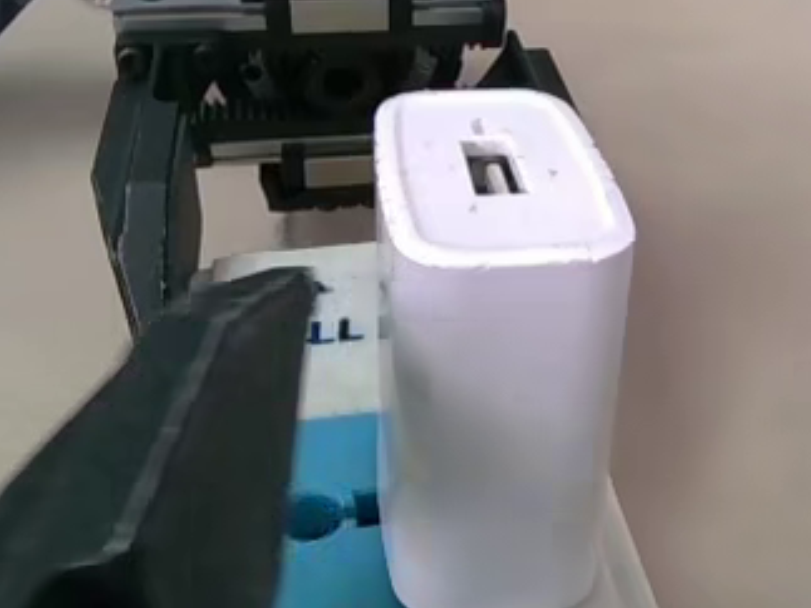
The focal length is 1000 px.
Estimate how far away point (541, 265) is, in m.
0.093
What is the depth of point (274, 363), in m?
0.095
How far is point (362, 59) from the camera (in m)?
0.207
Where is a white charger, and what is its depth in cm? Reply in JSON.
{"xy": [503, 214], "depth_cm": 10.0}
